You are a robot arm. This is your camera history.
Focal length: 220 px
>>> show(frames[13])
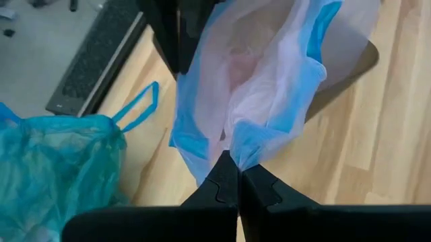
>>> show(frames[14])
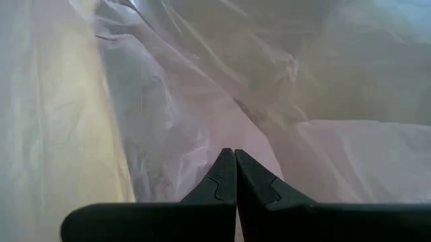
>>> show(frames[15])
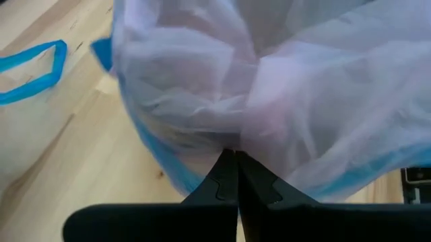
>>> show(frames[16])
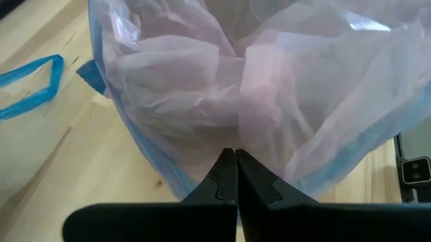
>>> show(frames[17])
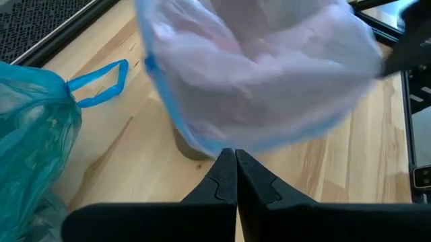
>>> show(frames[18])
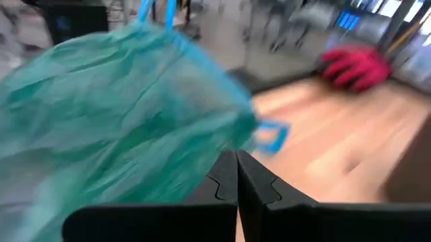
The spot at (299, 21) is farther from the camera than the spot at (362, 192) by 285.2 centimeters.
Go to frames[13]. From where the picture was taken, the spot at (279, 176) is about 41.7 centimeters away.
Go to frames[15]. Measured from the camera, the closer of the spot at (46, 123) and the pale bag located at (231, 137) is the pale bag located at (231, 137).
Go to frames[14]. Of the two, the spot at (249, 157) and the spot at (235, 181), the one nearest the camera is the spot at (235, 181).
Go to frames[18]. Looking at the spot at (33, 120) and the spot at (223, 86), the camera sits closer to the spot at (33, 120).
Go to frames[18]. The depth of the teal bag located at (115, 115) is 17.5 centimeters.
